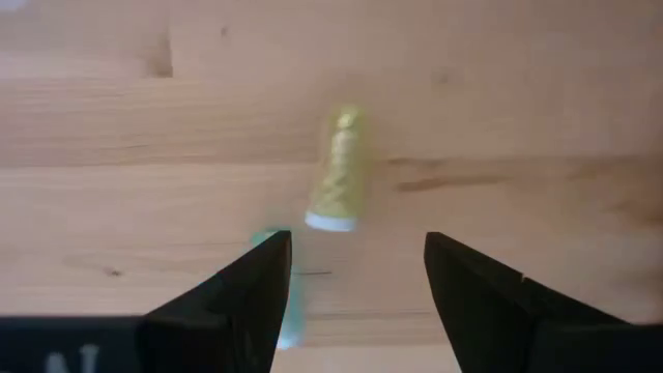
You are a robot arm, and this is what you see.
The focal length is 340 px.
1. what is distance of the yellowish bottle at [340, 170] to the camera
Reply in plain English.
I'd say 18.9 cm.
2. Camera distance of the table at [519, 104]? Reply in plain English.
That's 18.3 cm.
3. Pixel [592, 128] — depth? Reply in plain English.
Around 18.7 cm.
4. Report the depth value at pixel [163, 297]. Reply in plain English.
Somewhere near 20.4 cm.
5. Give the 3D distance separating pixel [22, 105] and pixel [163, 297]. Reply in plain English.
About 13.0 cm.
6. Pixel [502, 278] — depth? Reply in plain English.
It's about 7.3 cm away.
